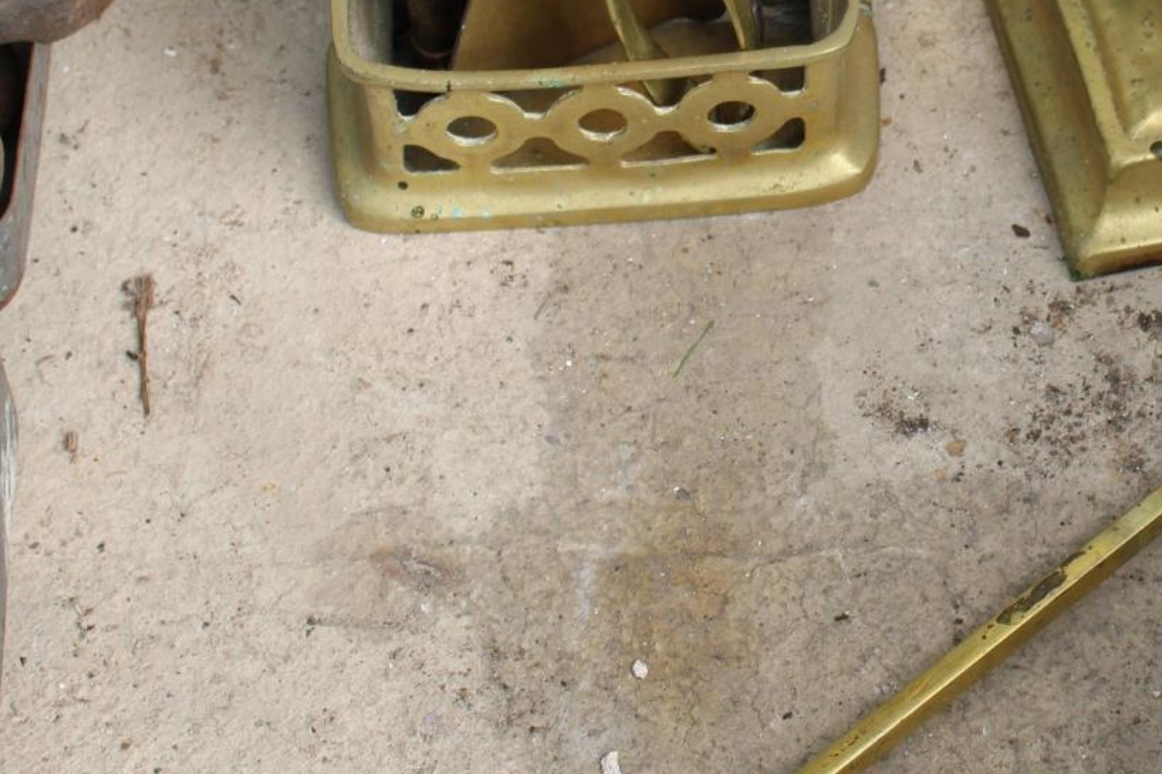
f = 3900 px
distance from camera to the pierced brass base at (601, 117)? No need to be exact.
1.5 metres

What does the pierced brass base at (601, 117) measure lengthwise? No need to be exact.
0.2 metres

